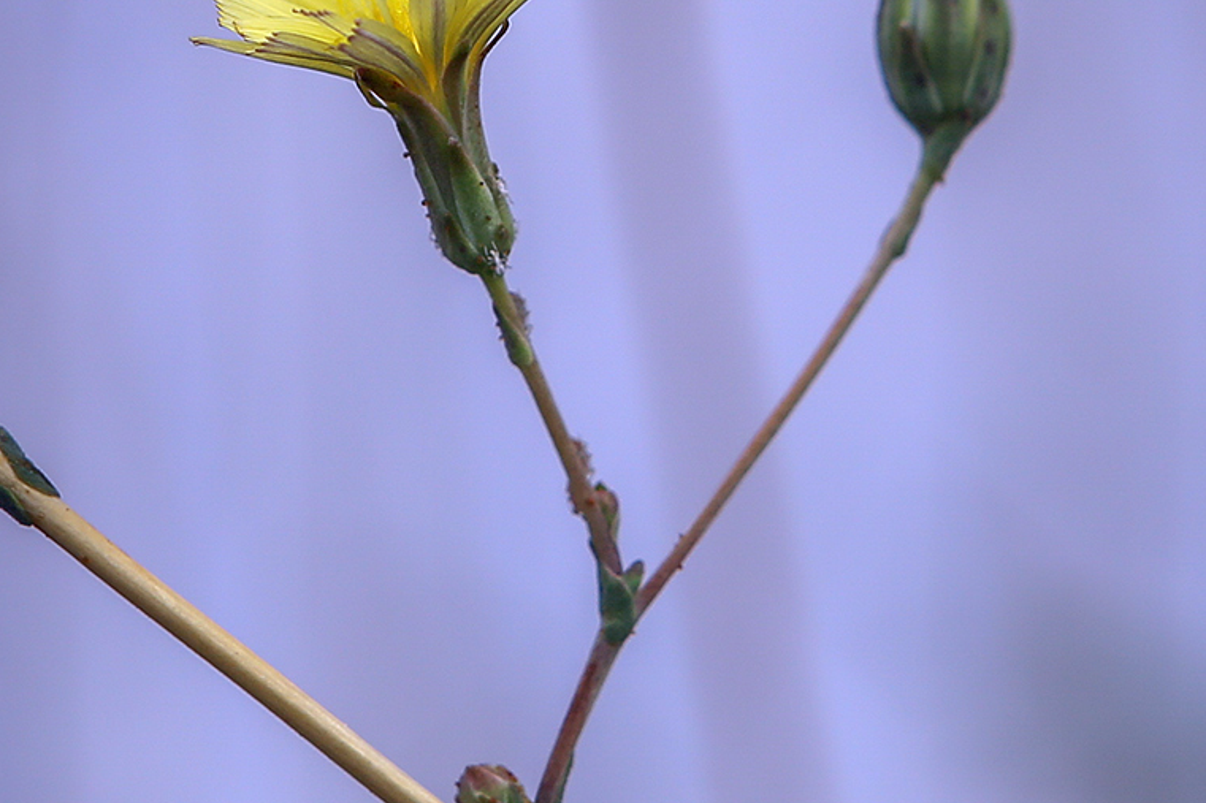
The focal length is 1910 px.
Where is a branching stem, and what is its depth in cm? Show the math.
Pixel: (728, 487)
Opposite edges: (538, 800), (937, 171)
Span in the image = sqrt((937 - 538)**2 + (800 - 171)**2) = 745 px
Physical span ~ 2.0 cm
Distance from the camera = focal length * physical span / span in the image = 1910 * 2.0 / 745 = 5.1 cm
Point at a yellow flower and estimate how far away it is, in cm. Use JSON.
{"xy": [415, 38], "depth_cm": 5.3}
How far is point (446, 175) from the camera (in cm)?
5.4
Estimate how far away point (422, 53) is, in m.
0.053
